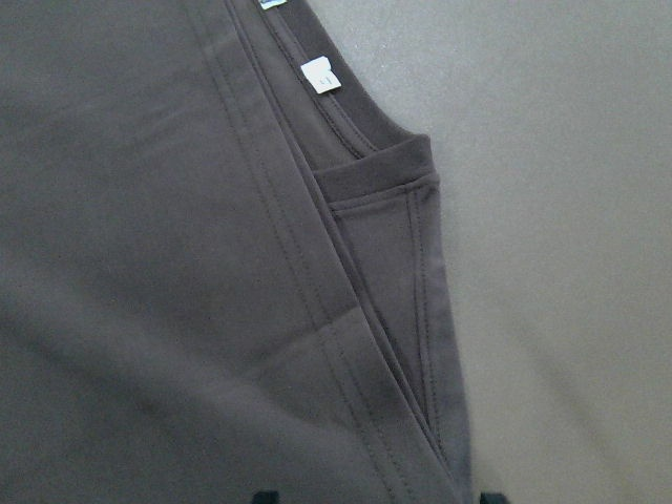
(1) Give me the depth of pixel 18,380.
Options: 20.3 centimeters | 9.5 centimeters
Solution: 20.3 centimeters
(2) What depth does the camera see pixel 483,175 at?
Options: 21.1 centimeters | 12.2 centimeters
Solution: 21.1 centimeters
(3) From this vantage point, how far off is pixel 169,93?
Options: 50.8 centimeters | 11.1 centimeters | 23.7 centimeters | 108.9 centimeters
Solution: 23.7 centimeters
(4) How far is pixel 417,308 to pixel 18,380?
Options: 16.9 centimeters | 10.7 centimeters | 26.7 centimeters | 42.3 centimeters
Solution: 16.9 centimeters
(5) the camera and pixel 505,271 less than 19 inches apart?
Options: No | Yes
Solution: Yes
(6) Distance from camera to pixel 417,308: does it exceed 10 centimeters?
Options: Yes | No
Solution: Yes
